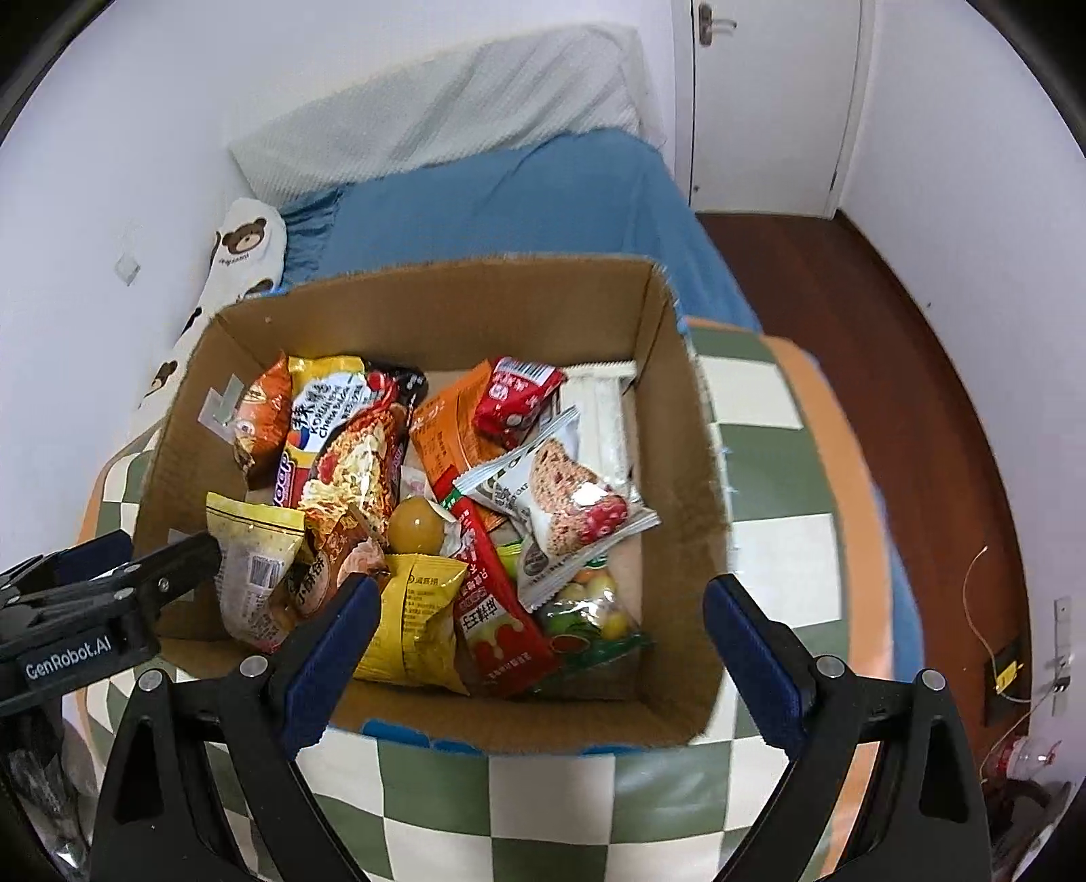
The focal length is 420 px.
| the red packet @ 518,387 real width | 3.8 centimeters |
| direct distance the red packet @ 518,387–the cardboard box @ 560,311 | 6.0 centimeters |
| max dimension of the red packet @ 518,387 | 5.6 centimeters |
